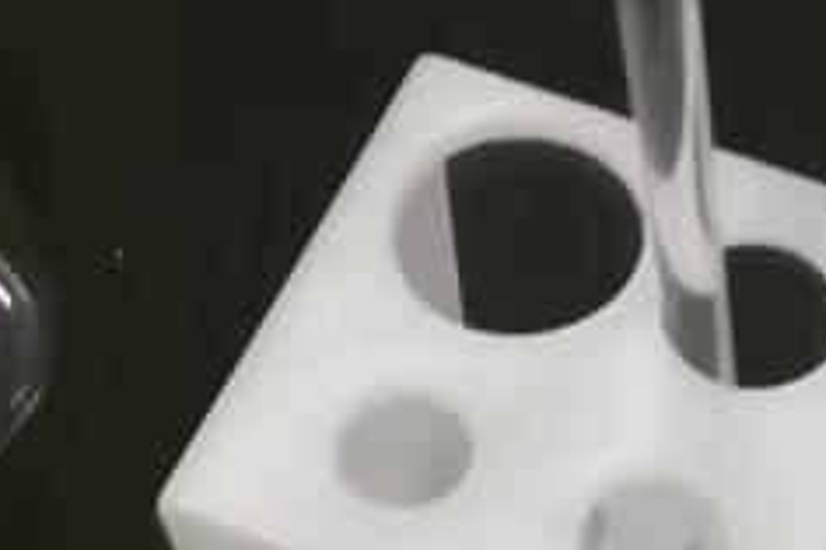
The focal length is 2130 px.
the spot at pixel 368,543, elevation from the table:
97 mm.
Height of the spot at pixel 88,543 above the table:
0 mm.
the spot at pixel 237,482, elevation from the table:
96 mm.
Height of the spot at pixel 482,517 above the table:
96 mm.
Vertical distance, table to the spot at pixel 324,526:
97 mm.
